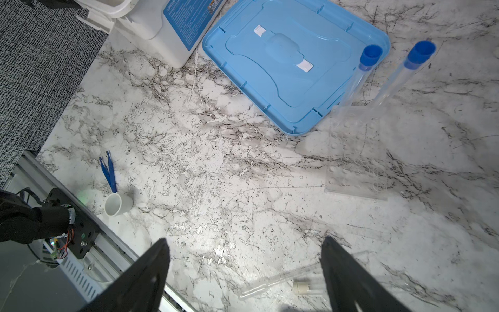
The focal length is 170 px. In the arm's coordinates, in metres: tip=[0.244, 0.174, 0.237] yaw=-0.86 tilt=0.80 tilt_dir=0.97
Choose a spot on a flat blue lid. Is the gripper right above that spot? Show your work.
Flat blue lid: at (291, 67)
Spot straight below the gripper: (274, 220)
Error right in the picture ≈ 0.054 m
Error up in the picture ≈ 0.274 m
Picture right, in the arm's axes = (cos(yaw), sin(yaw)) = (cos(-0.86), sin(-0.86)) = (0.652, -0.758)
Picture up, in the arm's axes = (-sin(yaw), cos(yaw)) = (0.758, 0.652)
Move = error right × picture right + error up × picture up = 0.054 × (0.652, -0.758) + 0.274 × (0.758, 0.652) = (0.243, 0.138) m
Goal = tip + move = (0.244, 0.174) + (0.243, 0.138) = (0.487, 0.312) m
Length of the move = √(0.243² + 0.138²) = 0.279 m
Lined up (within 0.02 m)? 0.279 ≥ 0.02, so no
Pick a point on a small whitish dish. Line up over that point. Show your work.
Small whitish dish: at (117, 205)
Spot straight below the gripper: (274, 220)
Error right in the picture ≈ -0.332 m
Error up in the picture ≈ 0.027 m
Picture right, in the arm's axes = (cos(yaw), sin(yaw)) = (cos(-0.86), sin(-0.86)) = (0.652, -0.758)
Picture up, in the arm's axes = (-sin(yaw), cos(yaw)) = (0.758, 0.652)
Move = error right × picture right + error up × picture up = -0.332 × (0.652, -0.758) + 0.027 × (0.758, 0.652) = (-0.196, 0.269) m
Goal = tip + move = (0.244, 0.174) + (-0.196, 0.269) = (0.048, 0.443) m
Length of the move = √((-0.196)² + 0.269²) = 0.333 m
Lined up already (within 0.02 m)? 0.333 ≥ 0.02, so no
